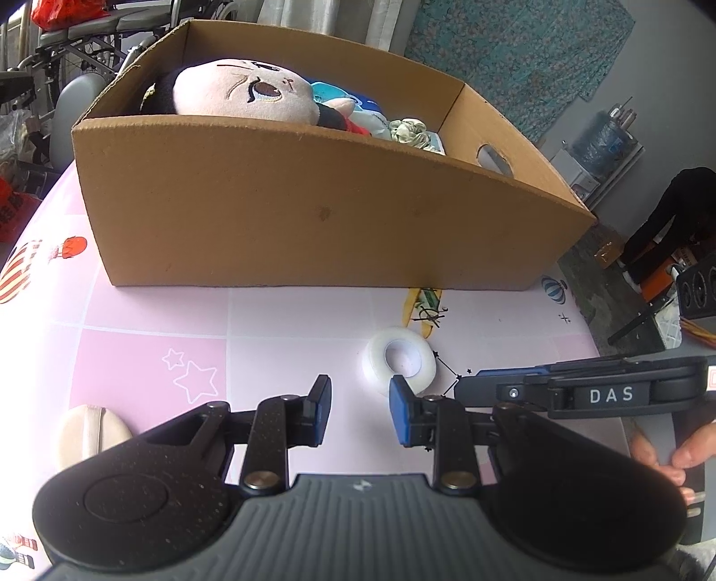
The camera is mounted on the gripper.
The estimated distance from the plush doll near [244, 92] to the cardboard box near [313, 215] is 3.8 inches.
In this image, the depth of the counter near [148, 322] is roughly 6.6 inches.
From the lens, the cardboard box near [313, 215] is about 6.6 inches away.
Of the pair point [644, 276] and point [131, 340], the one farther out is point [644, 276].
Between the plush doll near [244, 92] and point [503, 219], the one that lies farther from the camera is point [503, 219].
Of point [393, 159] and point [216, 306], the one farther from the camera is point [216, 306].
